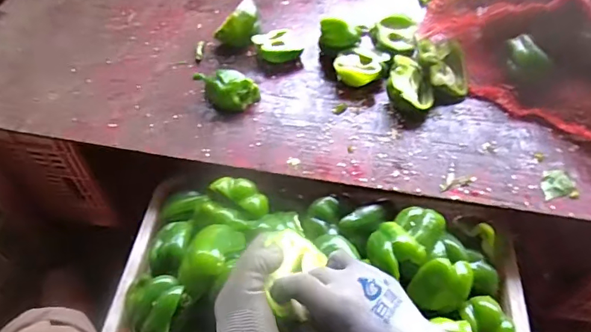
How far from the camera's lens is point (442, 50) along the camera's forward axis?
703 millimetres

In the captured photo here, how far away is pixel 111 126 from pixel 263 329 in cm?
47.4

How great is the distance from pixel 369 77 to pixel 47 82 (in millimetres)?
527

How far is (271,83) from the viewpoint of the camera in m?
0.752

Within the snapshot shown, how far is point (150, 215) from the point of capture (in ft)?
2.204

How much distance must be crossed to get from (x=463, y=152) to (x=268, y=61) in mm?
349

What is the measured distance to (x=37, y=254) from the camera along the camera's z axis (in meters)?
0.889

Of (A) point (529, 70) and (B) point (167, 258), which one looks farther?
(A) point (529, 70)

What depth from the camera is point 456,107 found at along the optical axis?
69.0cm

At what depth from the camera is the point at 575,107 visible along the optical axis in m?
0.669

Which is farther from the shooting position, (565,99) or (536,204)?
(565,99)

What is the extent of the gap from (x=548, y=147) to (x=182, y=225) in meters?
0.513

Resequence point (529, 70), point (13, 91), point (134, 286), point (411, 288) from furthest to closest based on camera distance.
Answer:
point (13, 91), point (529, 70), point (134, 286), point (411, 288)

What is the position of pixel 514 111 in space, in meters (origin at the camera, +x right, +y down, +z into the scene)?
(0.318, -0.079, 0.670)

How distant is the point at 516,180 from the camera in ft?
1.972

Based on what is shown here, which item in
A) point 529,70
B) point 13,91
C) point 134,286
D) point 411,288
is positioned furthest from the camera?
point 13,91

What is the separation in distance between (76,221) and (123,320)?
46.1 cm

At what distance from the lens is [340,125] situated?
0.679 metres

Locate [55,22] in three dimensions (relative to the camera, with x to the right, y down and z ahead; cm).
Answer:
(-44.9, -26.8, 86.3)

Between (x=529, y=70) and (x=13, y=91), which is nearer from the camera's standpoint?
(x=529, y=70)

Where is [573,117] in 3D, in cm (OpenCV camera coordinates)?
(40.5, -7.1, 67.4)

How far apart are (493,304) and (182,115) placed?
50.2cm

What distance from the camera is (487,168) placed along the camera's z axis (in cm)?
61.7
